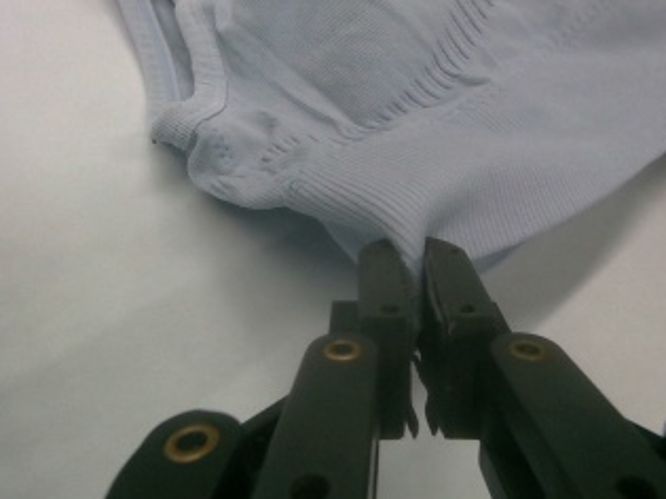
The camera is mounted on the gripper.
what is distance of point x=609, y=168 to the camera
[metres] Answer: 0.154 metres from the camera.
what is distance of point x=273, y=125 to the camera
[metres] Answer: 0.172 metres from the camera.
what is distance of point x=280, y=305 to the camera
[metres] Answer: 0.164 metres from the camera.
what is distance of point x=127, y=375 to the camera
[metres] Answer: 0.142 metres from the camera.
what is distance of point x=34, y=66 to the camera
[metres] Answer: 0.203 metres from the camera.
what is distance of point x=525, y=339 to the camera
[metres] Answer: 0.072 metres from the camera.
